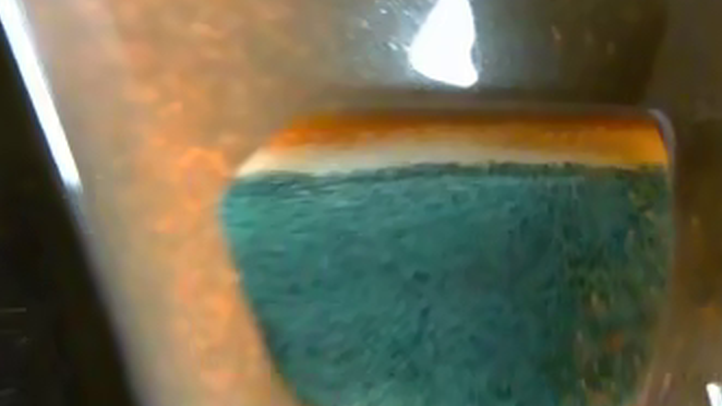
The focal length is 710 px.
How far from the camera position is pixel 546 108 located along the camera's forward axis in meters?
0.10

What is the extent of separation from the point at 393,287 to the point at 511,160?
0.067 ft

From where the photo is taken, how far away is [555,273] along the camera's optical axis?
0.08 m

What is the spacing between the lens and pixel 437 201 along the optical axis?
80 mm

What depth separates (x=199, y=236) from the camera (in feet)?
0.41

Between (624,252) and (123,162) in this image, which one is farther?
(123,162)

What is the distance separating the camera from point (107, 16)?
0.379 ft

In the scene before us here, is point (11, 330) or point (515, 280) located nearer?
point (515, 280)

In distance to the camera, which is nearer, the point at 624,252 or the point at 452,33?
the point at 624,252

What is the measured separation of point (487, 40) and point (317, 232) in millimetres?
39

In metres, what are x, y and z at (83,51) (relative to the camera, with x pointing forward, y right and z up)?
(0.118, -0.043, 0.024)

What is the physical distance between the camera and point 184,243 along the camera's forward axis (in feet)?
0.41

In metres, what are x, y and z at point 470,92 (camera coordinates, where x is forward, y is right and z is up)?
(0.104, 0.016, 0.016)

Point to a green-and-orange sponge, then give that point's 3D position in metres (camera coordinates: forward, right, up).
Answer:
(461, 328), at (0.083, 0.012, -0.015)

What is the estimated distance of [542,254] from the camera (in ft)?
0.26

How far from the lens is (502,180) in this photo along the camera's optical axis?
78 mm

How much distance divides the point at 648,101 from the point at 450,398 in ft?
0.17

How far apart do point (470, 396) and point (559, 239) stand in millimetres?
23
